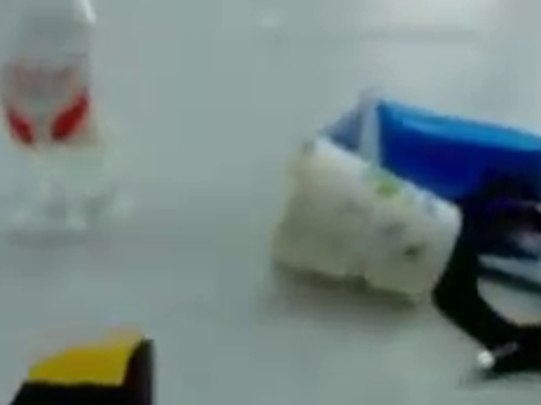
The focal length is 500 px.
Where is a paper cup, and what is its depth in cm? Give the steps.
Position in the image: (357, 223)
Opposite edges: (289, 199), (454, 243)
Size in the image = √((454 − 289)² + (243 − 199)²) = 171 px
Actual size ≈ 8.0 cm
Depth = focal length × actual size ÷ size in the image = 500 × 8.0 ÷ 171 = 23.4 cm
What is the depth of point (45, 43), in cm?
18.2
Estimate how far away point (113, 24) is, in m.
0.47
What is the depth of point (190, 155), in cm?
31.9
